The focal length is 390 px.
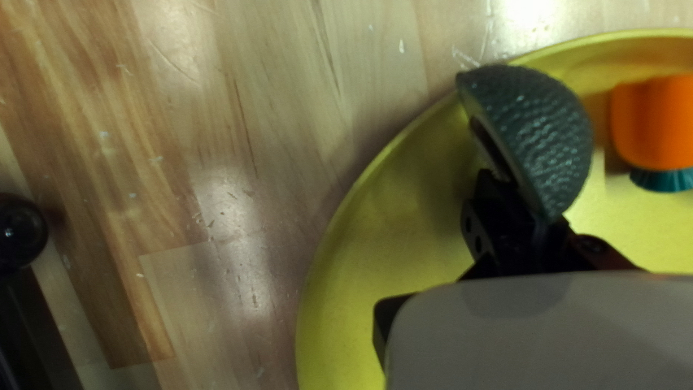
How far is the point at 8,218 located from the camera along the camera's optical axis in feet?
0.400

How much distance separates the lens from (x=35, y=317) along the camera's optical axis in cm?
16.6

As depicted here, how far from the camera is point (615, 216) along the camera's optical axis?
165 millimetres

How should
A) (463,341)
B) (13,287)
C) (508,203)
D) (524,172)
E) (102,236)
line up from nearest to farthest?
(463,341)
(524,172)
(508,203)
(13,287)
(102,236)

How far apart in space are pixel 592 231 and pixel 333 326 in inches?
4.78

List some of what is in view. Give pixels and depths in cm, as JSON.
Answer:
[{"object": "plate", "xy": [411, 217], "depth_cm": 16.5}]

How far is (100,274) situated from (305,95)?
0.125 metres

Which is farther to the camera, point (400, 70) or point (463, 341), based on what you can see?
point (400, 70)

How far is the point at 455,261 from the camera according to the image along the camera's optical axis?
170 millimetres

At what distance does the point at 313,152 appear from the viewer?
0.161m

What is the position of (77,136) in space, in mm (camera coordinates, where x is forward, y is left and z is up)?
(160, 112, 27)

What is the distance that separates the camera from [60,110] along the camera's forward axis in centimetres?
15.7

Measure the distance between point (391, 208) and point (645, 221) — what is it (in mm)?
110

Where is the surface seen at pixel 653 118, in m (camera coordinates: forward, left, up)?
(0.130, -0.104, 0.028)

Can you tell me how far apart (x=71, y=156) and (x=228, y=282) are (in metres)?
0.085

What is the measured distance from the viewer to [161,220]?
0.556 ft

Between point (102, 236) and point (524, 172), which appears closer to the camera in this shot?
point (524, 172)

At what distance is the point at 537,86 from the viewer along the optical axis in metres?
0.106
